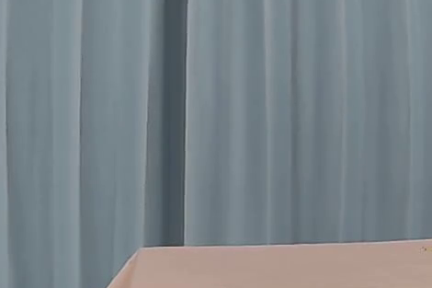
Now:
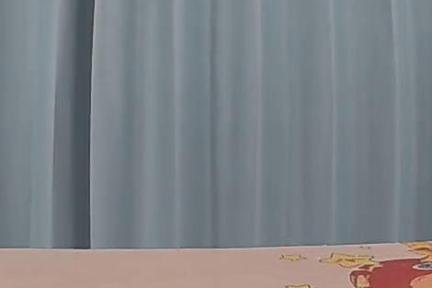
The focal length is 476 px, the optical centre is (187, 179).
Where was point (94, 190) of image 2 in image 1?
[187, 188]
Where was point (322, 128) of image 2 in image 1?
[399, 128]
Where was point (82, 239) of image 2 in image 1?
[171, 238]
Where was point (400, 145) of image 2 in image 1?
out of view
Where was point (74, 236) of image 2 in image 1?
[164, 234]
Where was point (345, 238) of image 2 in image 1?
[418, 234]
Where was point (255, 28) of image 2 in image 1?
[339, 32]
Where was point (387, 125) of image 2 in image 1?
out of view
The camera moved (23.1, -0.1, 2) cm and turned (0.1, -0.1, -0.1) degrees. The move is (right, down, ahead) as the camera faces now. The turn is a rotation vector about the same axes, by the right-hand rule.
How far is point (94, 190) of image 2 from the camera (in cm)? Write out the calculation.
In image 1: (187, 188)
Lens distortion: small
Corrected for the turn = (187, 188) rotated by (-0.1, 0.1, 0.1) degrees = (188, 189)
Shift in x = 188 − 94 = 94 px
Pixels from centre = 188 − 187 = 1 px
Depth = (focal length × move right − pixels from centre × move ahead) ÷ shift = (476 × 23.1 − 1 × 2) ÷ 94 = (10995.6 − 2) ÷ 94 = 10993.6 ÷ 94 = 117.0 cm
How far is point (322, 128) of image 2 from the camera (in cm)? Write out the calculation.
In image 1: (399, 128)
Lens distortion: too large to triangulate
Depth ≈ 121.6 cm
